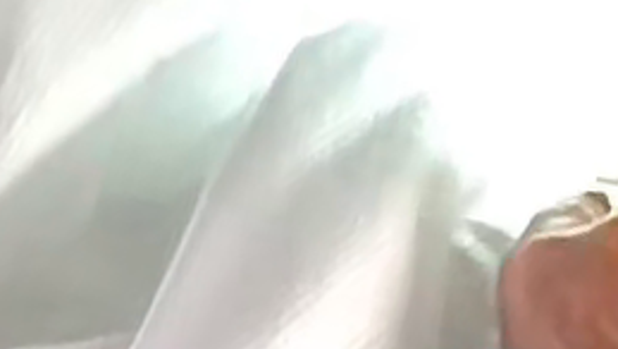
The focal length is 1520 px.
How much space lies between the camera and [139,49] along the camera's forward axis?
15.96 inches

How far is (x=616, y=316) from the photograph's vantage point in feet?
1.039

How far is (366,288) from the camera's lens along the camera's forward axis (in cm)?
33.6

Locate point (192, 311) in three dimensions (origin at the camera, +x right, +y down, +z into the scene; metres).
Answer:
(-0.024, 0.029, 0.325)

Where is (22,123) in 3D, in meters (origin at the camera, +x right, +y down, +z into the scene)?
(-0.070, -0.013, 0.379)

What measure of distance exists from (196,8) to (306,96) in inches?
2.15

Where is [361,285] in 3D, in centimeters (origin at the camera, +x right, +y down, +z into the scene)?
(1.2, 2.4, 33.5)

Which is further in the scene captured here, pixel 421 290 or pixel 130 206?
pixel 130 206

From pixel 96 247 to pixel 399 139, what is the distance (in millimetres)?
82

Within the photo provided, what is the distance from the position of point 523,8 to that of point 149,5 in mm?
118

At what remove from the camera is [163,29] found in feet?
1.348

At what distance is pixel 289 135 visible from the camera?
1.214 ft

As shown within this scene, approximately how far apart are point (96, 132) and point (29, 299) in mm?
45

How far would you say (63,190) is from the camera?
1.267 ft

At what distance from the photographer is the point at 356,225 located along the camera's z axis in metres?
0.344

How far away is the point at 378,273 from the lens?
33.9cm

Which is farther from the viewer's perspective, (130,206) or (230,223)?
(130,206)

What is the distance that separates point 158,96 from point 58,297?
5.9 cm

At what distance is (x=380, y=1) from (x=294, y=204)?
0.113 meters

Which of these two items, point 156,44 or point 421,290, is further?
point 156,44

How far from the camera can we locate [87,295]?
15.39 inches
